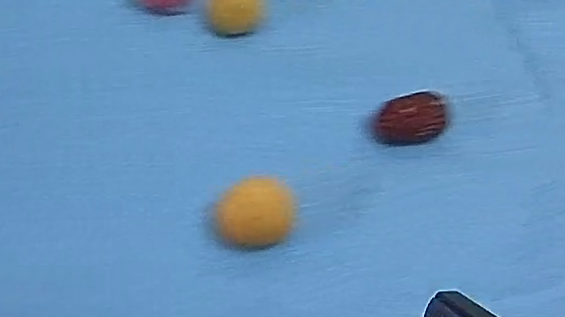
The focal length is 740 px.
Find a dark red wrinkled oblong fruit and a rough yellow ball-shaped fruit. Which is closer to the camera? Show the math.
Dark red wrinkled oblong fruit: pixel (407, 120), depth ≈ 29.2 cm
Rough yellow ball-shaped fruit: pixel (253, 214), depth ≈ 25.8 cm
Depths: 25.8 < 29.2
Closer to the camera: rough yellow ball-shaped fruit
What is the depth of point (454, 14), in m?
0.357
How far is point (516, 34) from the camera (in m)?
0.343
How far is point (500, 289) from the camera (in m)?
0.246
